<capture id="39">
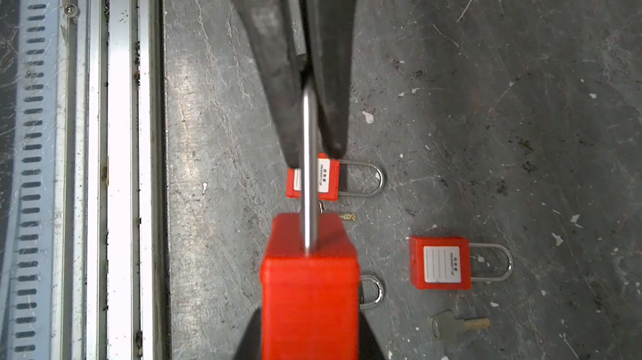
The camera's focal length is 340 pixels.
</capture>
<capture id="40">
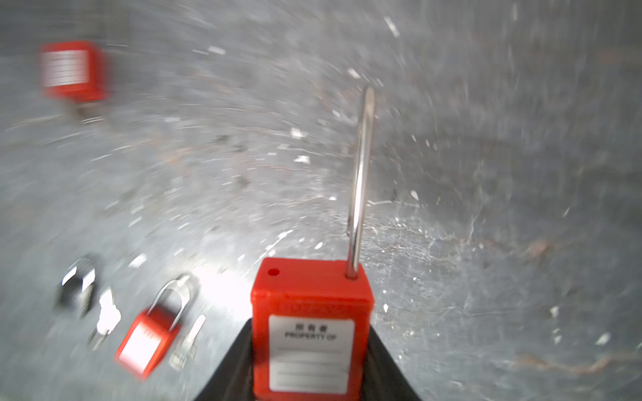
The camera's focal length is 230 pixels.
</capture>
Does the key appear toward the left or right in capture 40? Left.
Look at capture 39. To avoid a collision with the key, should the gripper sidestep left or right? Left.
